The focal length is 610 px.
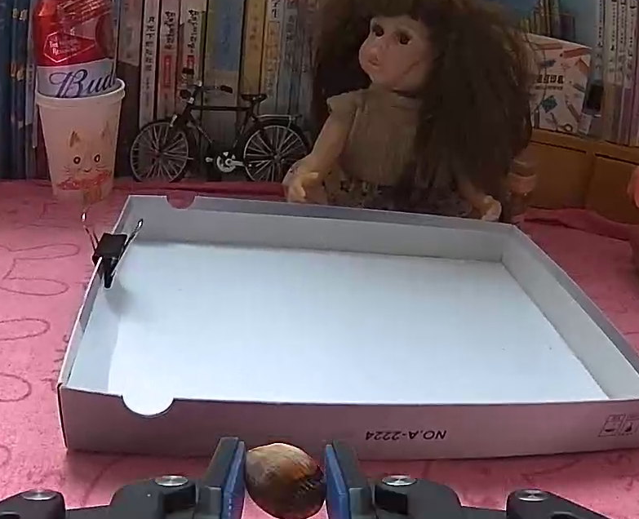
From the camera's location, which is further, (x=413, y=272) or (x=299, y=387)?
(x=413, y=272)

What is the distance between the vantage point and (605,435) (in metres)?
0.278

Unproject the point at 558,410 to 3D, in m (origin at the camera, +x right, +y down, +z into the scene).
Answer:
(0.113, 0.069, 0.264)

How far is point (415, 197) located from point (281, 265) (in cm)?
14.5

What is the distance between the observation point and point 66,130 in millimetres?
456

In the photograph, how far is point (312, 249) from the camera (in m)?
0.455

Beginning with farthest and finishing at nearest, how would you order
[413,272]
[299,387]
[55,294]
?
[413,272]
[55,294]
[299,387]

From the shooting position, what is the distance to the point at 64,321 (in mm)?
329

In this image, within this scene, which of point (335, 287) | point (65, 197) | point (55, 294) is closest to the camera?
point (55, 294)

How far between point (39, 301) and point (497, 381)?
277 millimetres

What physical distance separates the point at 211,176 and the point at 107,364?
0.311 m

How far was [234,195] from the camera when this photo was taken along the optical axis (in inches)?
21.59

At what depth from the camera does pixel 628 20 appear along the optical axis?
569 mm

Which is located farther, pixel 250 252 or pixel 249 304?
pixel 250 252

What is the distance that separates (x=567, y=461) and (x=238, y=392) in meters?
0.170

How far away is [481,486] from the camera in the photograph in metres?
0.256

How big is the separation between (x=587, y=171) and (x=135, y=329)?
0.506 m

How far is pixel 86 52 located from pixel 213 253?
0.629 ft

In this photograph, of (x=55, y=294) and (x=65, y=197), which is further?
(x=65, y=197)

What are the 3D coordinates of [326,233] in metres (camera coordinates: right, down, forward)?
(0.005, -0.019, 0.454)

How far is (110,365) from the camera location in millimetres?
290

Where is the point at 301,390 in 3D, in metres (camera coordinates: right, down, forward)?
(-0.009, 0.065, 0.301)

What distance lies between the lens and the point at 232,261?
421 mm
